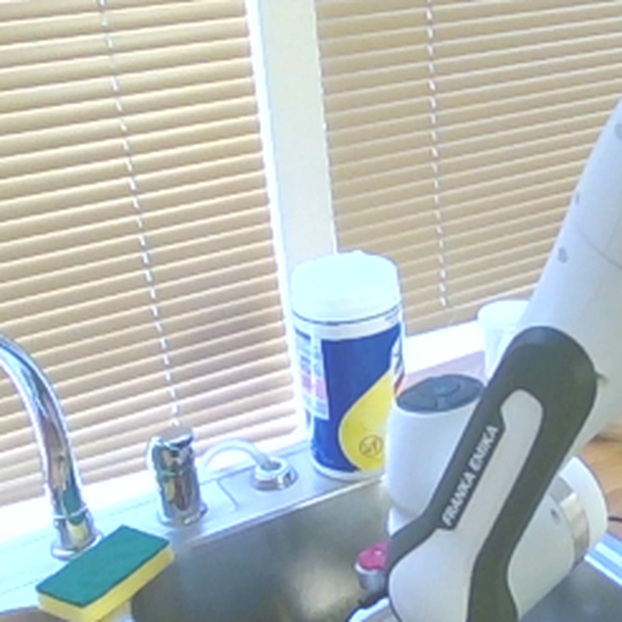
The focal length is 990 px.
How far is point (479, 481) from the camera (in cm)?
59.8
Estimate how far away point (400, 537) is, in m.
0.664
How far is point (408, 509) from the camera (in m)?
0.753
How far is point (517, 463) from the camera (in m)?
0.580
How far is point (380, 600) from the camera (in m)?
0.782
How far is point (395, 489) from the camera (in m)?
0.755
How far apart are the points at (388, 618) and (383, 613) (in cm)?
0.7
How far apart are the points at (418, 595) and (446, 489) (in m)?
0.078
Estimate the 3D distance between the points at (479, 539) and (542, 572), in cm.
7.5
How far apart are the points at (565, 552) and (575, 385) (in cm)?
18.0
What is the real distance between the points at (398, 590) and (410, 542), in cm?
3.7
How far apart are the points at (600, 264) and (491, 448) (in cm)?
12.7
